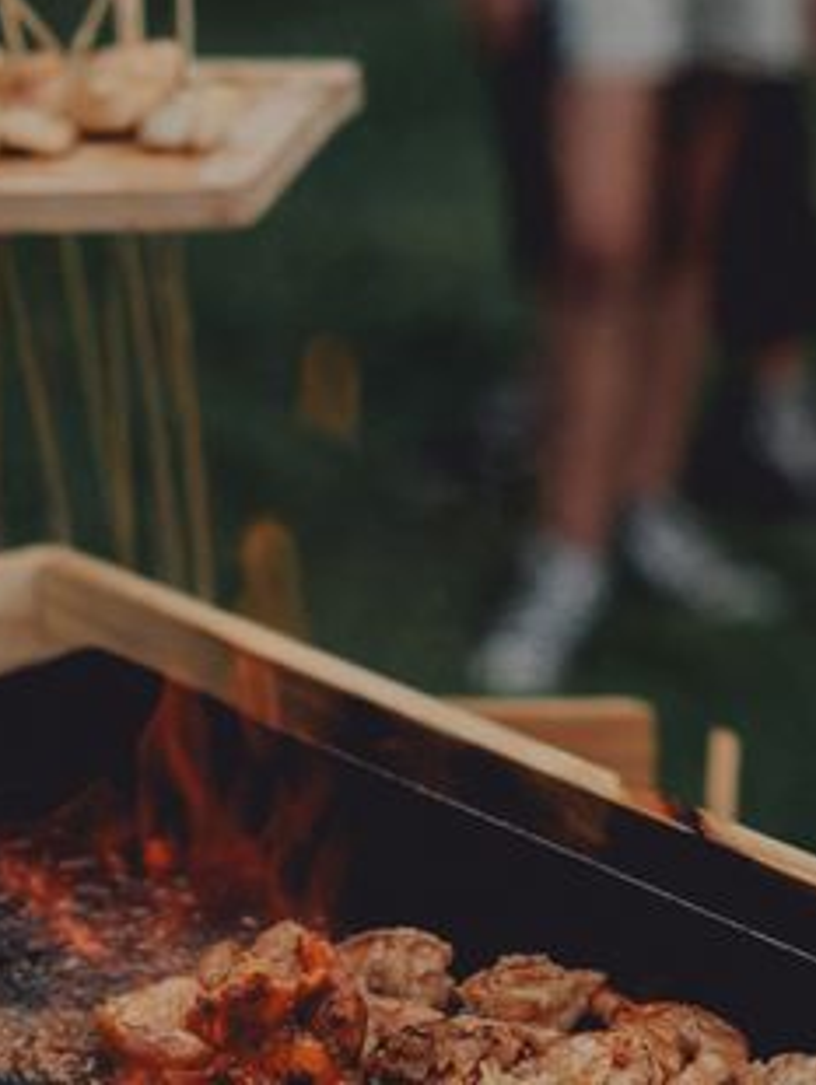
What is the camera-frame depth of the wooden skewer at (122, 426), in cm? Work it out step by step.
Opposite edges: (110, 244), (126, 565)
True size across the line of sight: about 35.0 cm
Apparent size = sqrt((126 - 110)^2 + (565 - 244)^2) = 321 px
Focal length: about 3050 px
Depth = focal length * true size / apparent size = 3050 * 35.0 / 321 = 332.6 cm
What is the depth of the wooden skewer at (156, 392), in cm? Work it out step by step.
Opposite edges: (129, 238), (176, 585)
True size across the line of sight: about 38.8 cm
Apparent size = sqrt((176 - 129)^2 + (585 - 238)^2) = 350 px
Depth = focal length * true size / apparent size = 3050 * 38.8 / 350 = 338.1 cm
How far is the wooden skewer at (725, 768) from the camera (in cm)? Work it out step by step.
Opposite edges: (726, 726), (720, 821)
True size across the line of sight: about 9.2 cm
Apparent size = sqrt((726 - 720)^2 + (821 - 726)^2) = 95 px
Depth = focal length * true size / apparent size = 3050 * 9.2 / 95 = 295.4 cm
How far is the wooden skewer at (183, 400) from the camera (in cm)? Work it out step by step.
Opposite edges: (167, 242), (208, 601)
True size across the line of sight: about 39.1 cm
Apparent size = sqrt((208 - 167)^2 + (601 - 242)^2) = 361 px
Depth = focal length * true size / apparent size = 3050 * 39.1 / 361 = 330.3 cm
